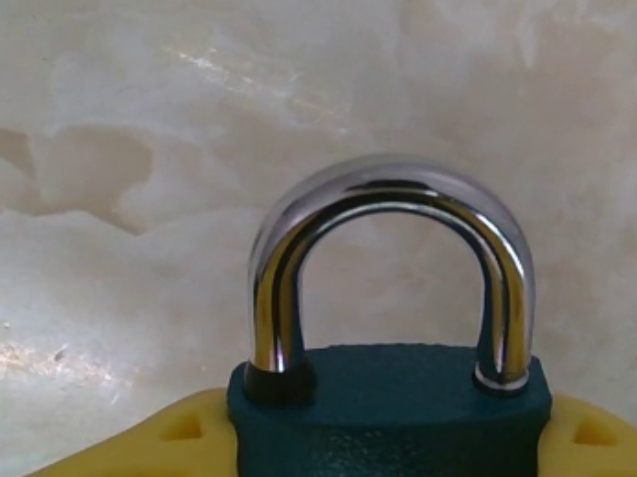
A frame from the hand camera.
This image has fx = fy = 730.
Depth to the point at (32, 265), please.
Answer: ~19.2 centimetres
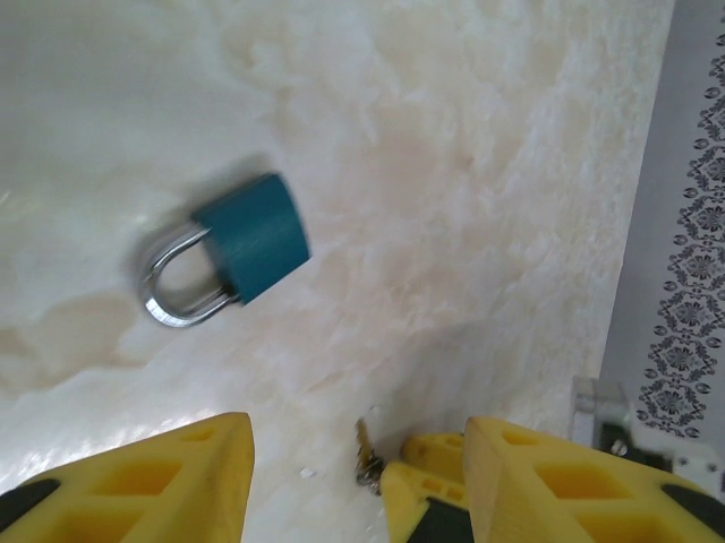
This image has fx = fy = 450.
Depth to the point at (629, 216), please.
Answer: ~52.9 centimetres
